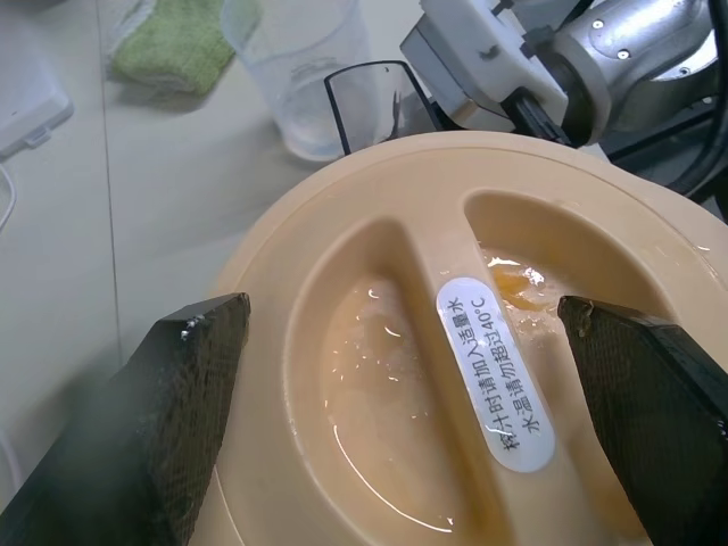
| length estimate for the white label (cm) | 4 |
